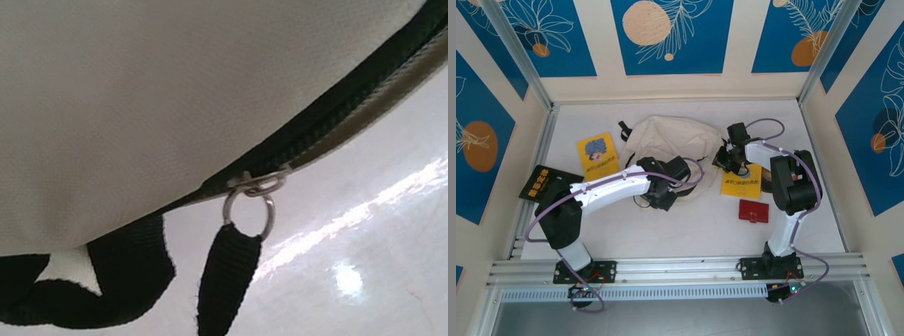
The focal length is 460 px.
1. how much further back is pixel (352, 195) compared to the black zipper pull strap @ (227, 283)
~2.7 in.
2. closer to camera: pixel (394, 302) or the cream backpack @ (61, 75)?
The cream backpack @ (61, 75).
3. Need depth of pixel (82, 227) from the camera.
~5.6 in.
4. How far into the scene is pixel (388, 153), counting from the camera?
~6.2 in.
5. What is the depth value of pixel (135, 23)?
~5.6 in.
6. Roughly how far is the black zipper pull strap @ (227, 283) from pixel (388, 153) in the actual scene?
~3.5 in.
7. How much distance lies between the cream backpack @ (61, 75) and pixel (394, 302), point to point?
~5.7 in.
